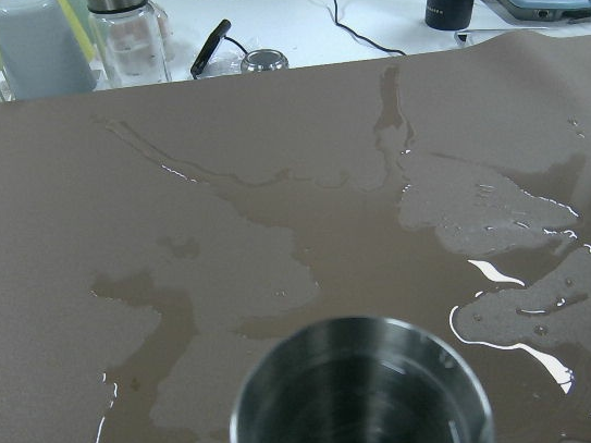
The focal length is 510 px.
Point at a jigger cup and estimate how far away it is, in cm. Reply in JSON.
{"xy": [362, 416], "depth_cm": 12.0}
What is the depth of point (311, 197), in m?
0.326
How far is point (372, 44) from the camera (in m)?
0.752
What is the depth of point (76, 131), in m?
0.390
